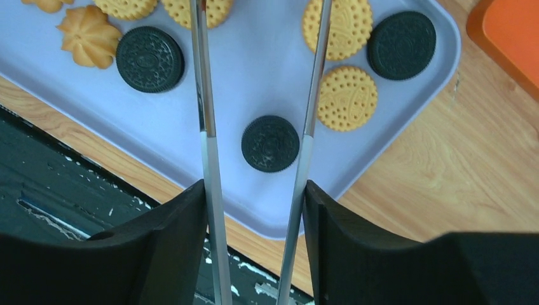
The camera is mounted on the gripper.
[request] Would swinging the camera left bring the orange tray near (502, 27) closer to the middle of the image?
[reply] No
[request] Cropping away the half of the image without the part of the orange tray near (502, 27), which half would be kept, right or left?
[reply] Right
